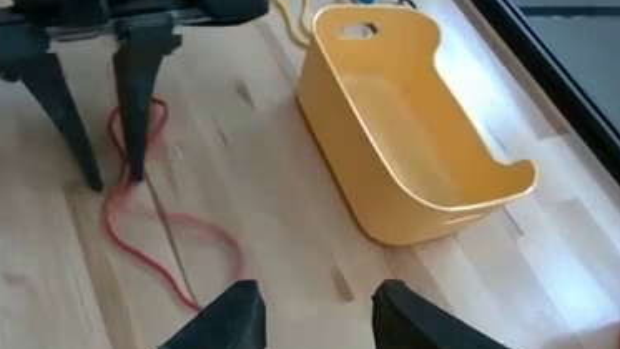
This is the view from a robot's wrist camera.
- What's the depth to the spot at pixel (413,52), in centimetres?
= 39.2
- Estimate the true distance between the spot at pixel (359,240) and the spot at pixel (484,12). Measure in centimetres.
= 30.9
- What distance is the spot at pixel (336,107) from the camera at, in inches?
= 12.5
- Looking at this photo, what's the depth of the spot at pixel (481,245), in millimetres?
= 357
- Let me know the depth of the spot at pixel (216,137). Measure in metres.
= 0.333
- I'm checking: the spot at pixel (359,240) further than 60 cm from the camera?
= No
